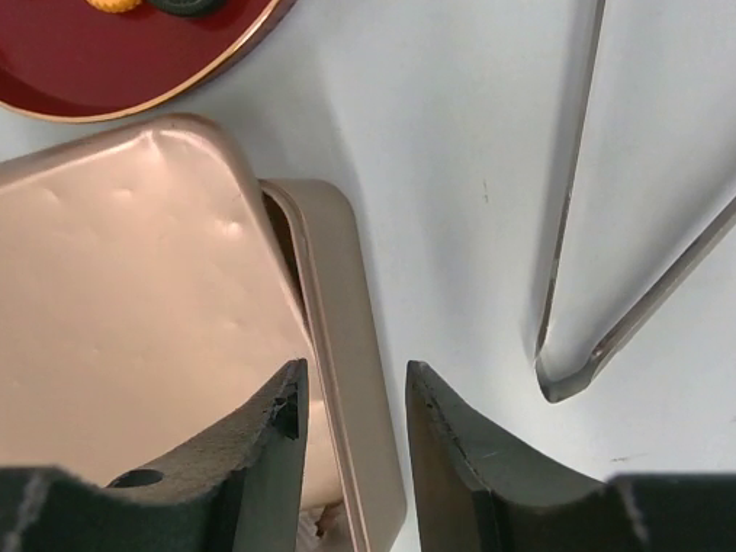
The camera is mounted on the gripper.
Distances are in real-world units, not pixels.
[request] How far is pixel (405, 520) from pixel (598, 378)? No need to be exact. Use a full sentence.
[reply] The direct distance between pixel (405, 520) and pixel (598, 378) works out to 115 millimeters.
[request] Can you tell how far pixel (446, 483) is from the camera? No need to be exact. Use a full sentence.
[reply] The distance from the camera to pixel (446, 483) is 79 millimeters.
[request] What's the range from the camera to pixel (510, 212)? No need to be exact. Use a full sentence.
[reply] The distance from the camera to pixel (510, 212) is 238 millimeters.
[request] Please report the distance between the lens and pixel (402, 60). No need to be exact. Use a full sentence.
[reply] From where the picture was taken, pixel (402, 60) is about 245 millimeters away.
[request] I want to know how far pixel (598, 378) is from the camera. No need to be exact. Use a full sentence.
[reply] The camera's distance to pixel (598, 378) comes out to 235 millimeters.
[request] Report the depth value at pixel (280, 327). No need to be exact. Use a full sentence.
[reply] The z-distance from the camera to pixel (280, 327) is 210 millimeters.
